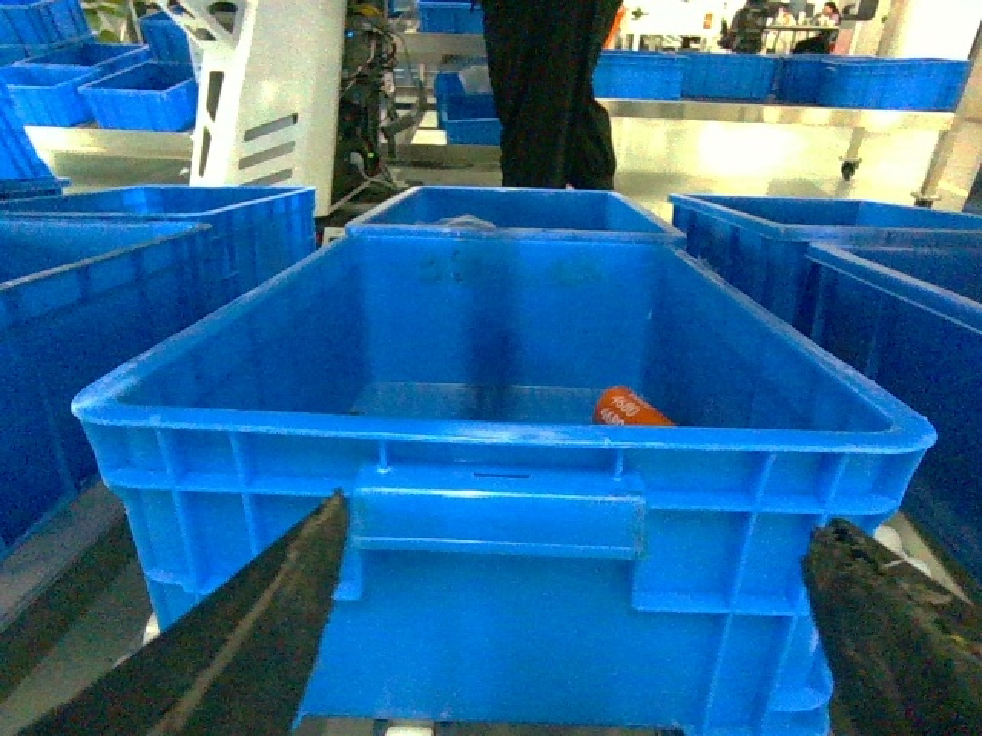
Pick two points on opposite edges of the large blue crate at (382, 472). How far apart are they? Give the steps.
Physical span: about 29.7 cm
Edges: (99, 457), (900, 501)
Span in the image = sqrt((900 - 99)^2 + (501 - 457)^2) = 802 px
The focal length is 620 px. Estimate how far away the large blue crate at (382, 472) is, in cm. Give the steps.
Depth = focal length * physical span / span in the image = 620 * 29.7 / 802 = 23.0 cm
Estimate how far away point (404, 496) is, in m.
0.213
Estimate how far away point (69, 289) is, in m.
0.434
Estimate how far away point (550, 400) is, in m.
0.627
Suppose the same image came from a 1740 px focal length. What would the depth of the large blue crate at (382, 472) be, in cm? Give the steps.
Depth = focal length * physical span / span in the image = 1740 * 29.7 / 802 = 64.4 cm
